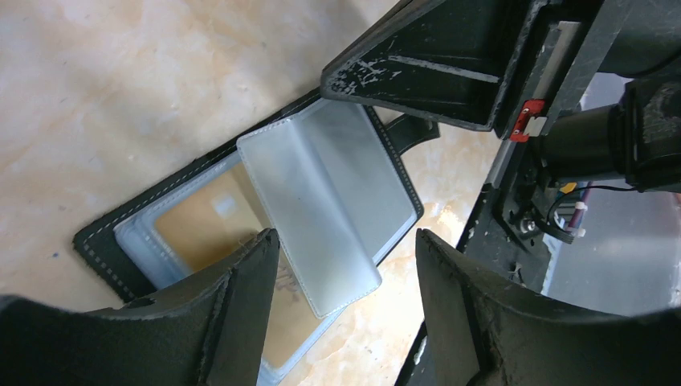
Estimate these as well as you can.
<question>Is the gold credit card at (201, 229)'s pixel x-coordinate less than half the image width?</question>
<answer>Yes</answer>
<question>Seen from the camera, to align the gripper with the gold credit card at (201, 229), should I move the gripper left or right?</question>
<answer>Left</answer>
